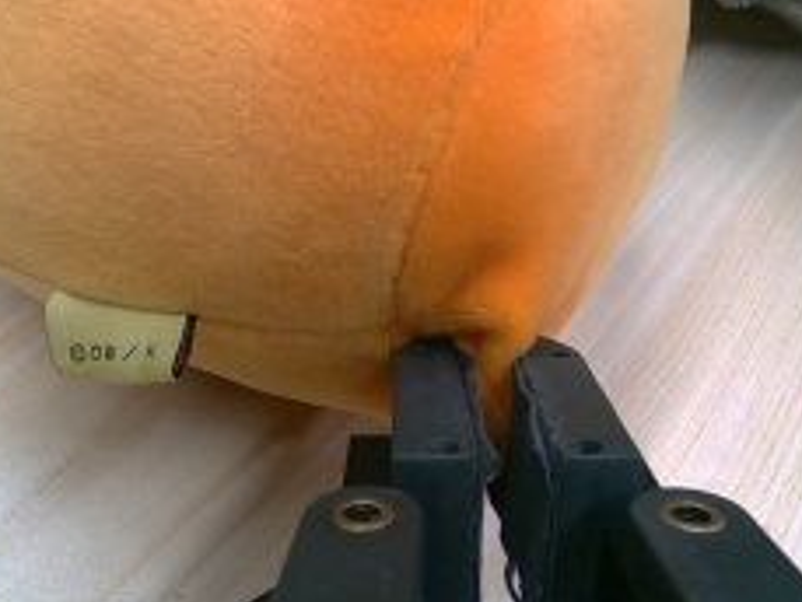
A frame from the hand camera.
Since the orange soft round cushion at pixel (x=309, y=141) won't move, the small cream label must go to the right in the image to meet it.
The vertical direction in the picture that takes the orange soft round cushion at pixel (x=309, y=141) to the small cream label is down.
